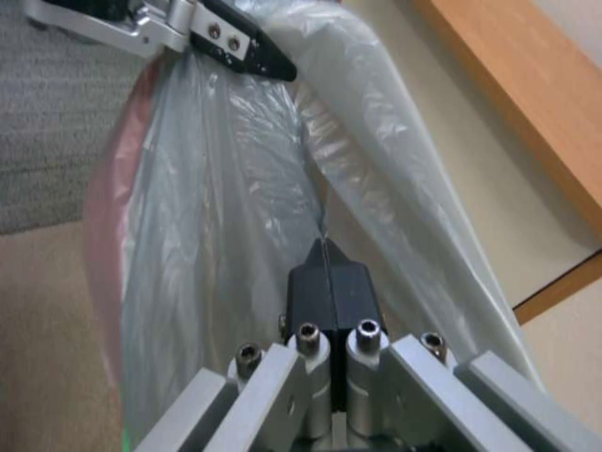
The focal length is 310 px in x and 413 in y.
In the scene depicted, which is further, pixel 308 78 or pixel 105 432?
pixel 105 432

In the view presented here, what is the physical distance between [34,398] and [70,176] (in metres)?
0.29

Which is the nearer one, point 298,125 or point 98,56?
point 298,125

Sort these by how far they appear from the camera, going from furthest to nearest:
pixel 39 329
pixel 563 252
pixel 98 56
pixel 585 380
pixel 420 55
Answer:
pixel 98 56 → pixel 585 380 → pixel 39 329 → pixel 420 55 → pixel 563 252

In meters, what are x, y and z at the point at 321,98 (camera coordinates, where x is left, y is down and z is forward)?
(-0.011, -0.056, 0.177)

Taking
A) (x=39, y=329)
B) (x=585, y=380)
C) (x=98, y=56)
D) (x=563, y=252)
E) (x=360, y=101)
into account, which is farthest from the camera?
(x=98, y=56)

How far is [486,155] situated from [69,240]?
0.61 metres

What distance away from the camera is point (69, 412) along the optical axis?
41.5 centimetres

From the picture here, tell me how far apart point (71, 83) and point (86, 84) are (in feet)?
0.09

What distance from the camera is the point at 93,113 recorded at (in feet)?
2.08

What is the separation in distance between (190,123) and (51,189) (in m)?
0.53

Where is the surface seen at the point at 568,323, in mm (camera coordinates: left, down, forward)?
(-489, 131, 557)

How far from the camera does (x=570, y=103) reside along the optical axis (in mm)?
309

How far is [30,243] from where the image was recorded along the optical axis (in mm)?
483

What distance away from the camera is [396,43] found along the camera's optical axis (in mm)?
370

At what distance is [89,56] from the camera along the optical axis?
27.60 inches

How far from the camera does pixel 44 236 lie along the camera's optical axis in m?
0.49

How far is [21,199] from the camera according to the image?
508 mm

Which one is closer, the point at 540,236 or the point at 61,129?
the point at 540,236

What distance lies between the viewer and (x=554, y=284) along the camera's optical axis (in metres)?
0.27

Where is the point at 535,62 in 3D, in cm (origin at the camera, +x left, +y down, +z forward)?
(-25.5, -13.5, 33.2)

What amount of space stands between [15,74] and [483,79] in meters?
0.83

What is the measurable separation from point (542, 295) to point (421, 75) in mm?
210
